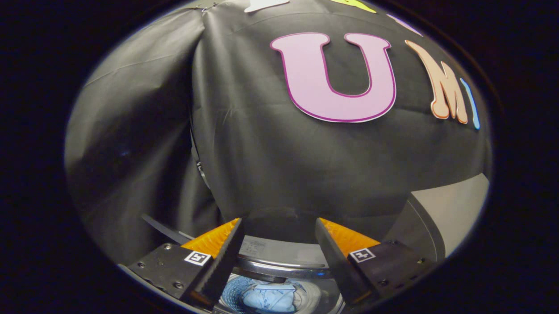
Find the real distance, not the image one, between pixel (x=283, y=206) and pixel (x=322, y=79).
Approximately 33.2 centimeters

Camera distance of pixel (x=283, y=206)?
Approximately 32.6 centimeters

Quick one: depth of pixel (x=305, y=223)?
Approximately 32.3 centimeters

What's the distance to pixel (x=322, y=79) from the camera position?
Approximately 24.2 centimeters

Compute the depth of pixel (x=381, y=179) in camera coordinates.
Approximately 24.8 centimeters

Find how much deeper pixel (x=312, y=126) is than pixel (x=385, y=246) in this image.
Approximately 21.8 centimeters

what is distance of pixel (x=184, y=216) to the camera
Approximately 31.7 centimeters

